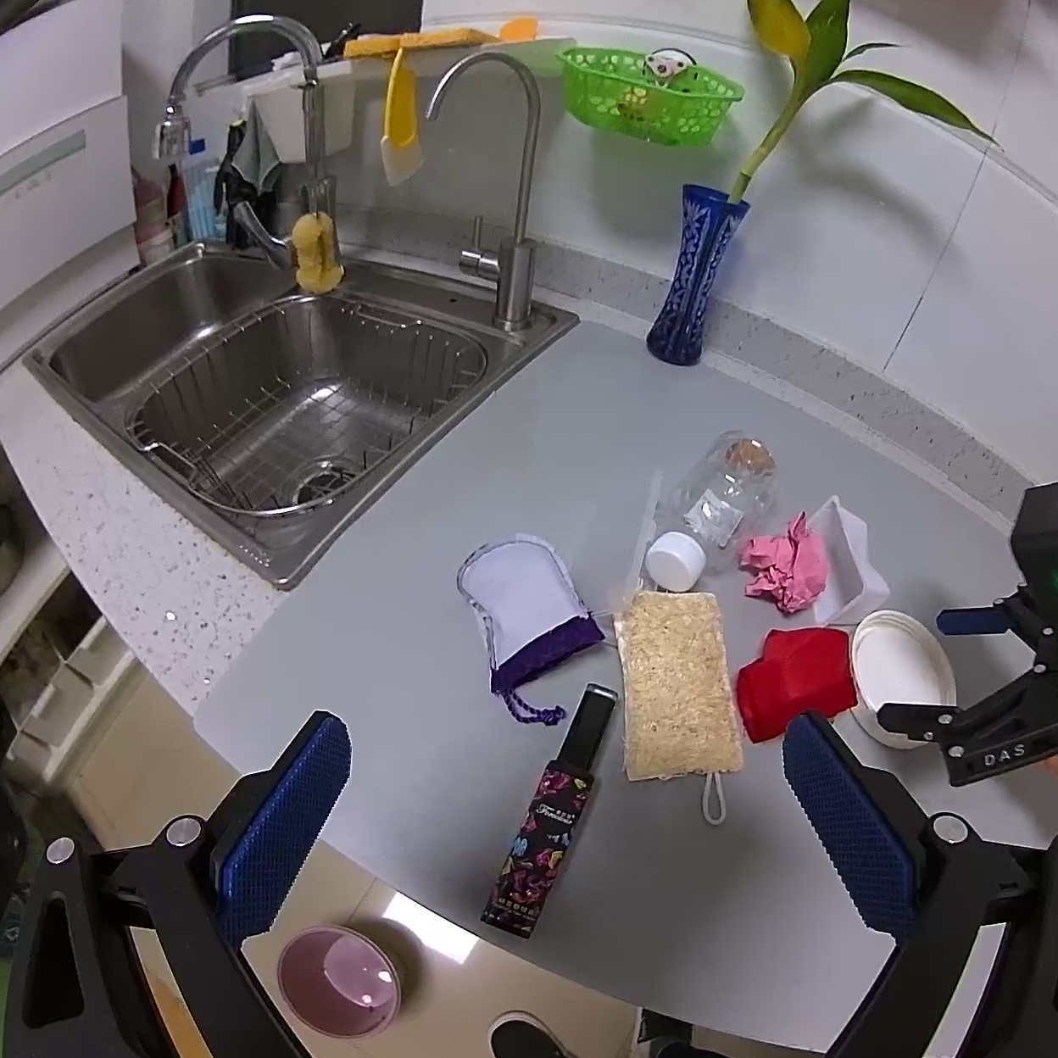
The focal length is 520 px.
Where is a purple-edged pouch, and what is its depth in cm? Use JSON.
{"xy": [530, 606], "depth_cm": 25.8}
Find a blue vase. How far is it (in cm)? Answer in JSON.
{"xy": [695, 275], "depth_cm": 39.9}
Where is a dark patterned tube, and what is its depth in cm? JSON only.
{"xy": [551, 826], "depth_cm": 20.6}
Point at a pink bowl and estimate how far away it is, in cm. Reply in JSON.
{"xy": [339, 992], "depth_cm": 66.2}
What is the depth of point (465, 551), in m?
0.311
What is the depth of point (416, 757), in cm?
23.6
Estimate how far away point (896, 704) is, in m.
0.238
